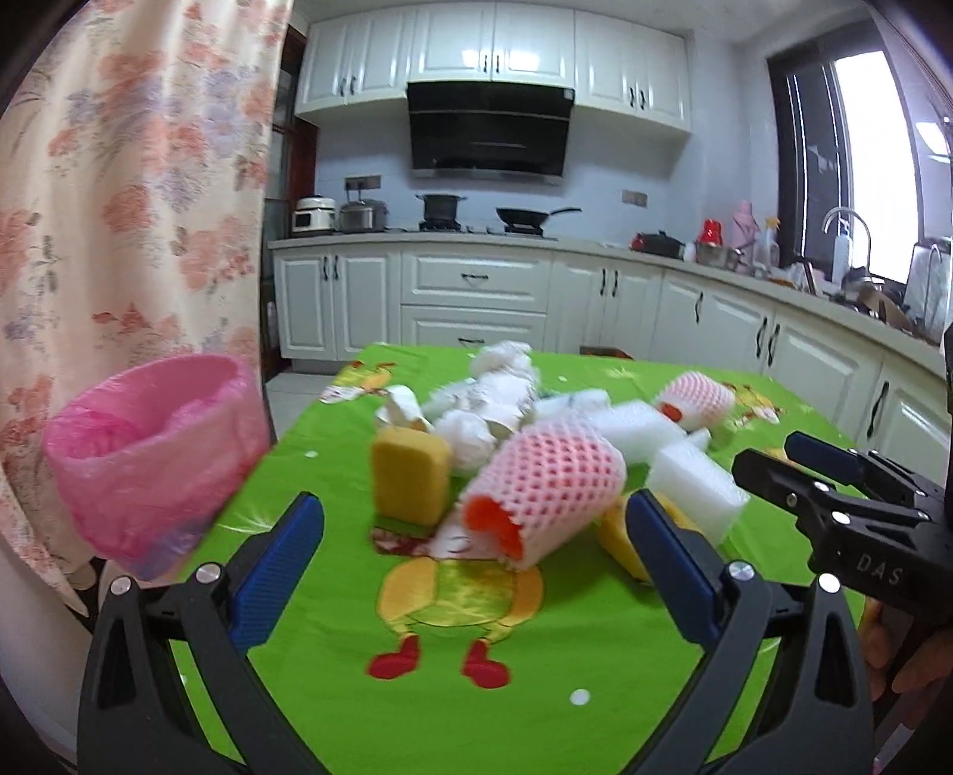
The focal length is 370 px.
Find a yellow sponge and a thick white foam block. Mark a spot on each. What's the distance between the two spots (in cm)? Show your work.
Yellow sponge: at (408, 461), depth ≈ 22.7 cm
Thick white foam block: at (683, 474), depth ≈ 22.9 cm
Difference across the image ≈ 19.2 cm
Depth difference = 22.9 - 22.7 = 0.2 cm
Total distance = √(difference across the image² + depth difference²) = √(19.2² + 0.2²) = 19.2 cm
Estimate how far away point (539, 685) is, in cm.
14.2
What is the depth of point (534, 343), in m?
1.83
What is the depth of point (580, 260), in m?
1.65
